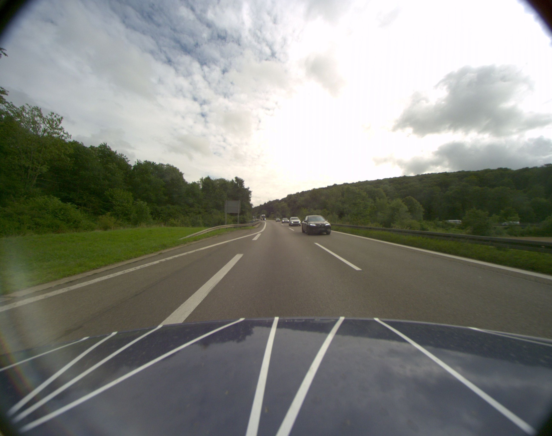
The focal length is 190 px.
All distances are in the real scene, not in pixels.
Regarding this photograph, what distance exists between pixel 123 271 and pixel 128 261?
1413 millimetres

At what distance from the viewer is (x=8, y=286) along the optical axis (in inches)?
183

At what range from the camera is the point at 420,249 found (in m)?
8.74

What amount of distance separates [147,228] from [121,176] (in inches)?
1141

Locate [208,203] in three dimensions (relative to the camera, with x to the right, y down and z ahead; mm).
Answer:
(-19679, -4835, 55811)

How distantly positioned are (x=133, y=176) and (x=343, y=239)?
50.3 m

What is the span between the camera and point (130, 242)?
1224 cm

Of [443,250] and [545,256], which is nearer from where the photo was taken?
[545,256]

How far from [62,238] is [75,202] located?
44.1 meters

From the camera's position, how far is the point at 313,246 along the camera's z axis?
34.8 feet

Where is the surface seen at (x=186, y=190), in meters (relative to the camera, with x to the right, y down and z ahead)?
(-24.84, -8.33, 53.41)

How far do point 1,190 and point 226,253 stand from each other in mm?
33615

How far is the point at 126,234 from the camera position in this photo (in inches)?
629

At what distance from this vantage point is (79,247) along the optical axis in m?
10.2

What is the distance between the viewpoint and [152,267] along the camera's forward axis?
6983 mm

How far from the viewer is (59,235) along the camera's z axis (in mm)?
13483

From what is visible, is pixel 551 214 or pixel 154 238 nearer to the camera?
pixel 154 238

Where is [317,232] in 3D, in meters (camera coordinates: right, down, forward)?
(4.02, 1.25, 19.43)

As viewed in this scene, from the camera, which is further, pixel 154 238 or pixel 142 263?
pixel 154 238

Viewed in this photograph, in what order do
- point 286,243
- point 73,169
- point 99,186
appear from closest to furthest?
point 286,243
point 73,169
point 99,186

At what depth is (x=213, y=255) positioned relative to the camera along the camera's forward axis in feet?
29.4

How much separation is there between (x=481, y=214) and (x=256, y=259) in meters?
95.1

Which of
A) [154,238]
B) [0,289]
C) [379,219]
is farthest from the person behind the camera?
[379,219]
